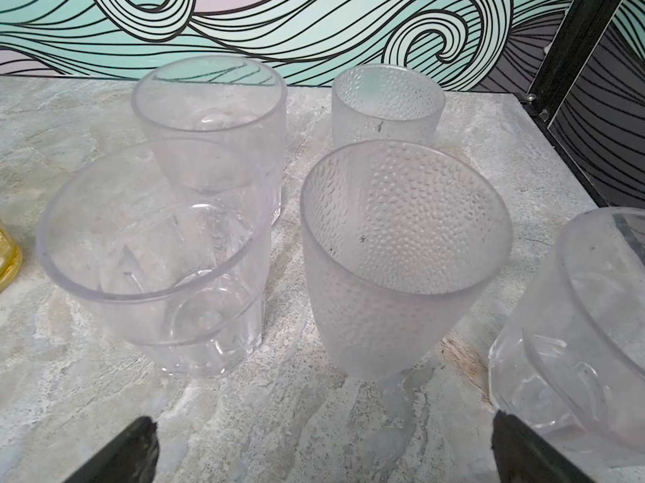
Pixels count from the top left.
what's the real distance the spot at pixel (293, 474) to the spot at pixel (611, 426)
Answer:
Looks like 12.6 cm.
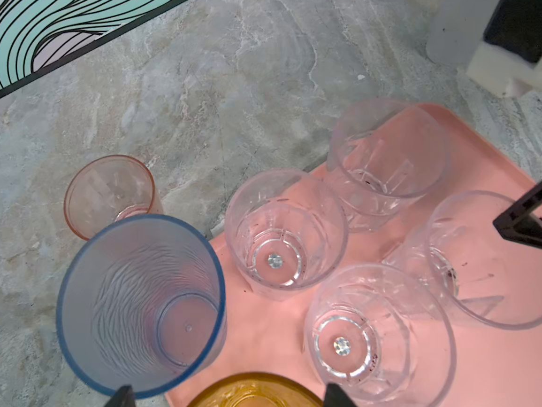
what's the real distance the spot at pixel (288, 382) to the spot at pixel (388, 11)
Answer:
Looks like 47.1 cm.
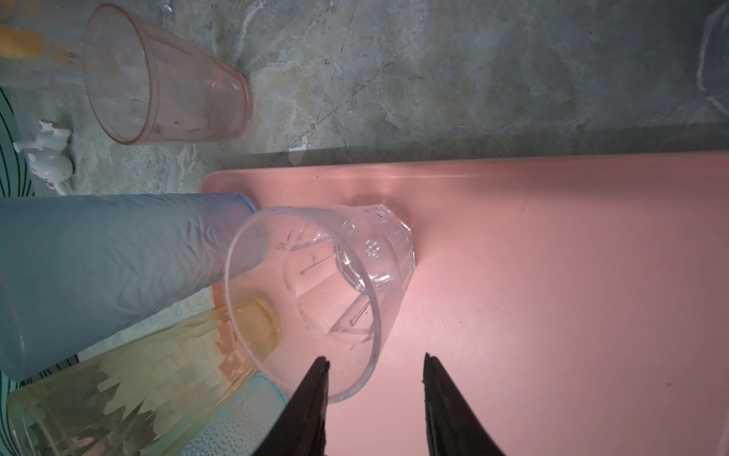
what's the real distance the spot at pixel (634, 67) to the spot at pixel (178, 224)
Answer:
Looks like 26.2 cm.
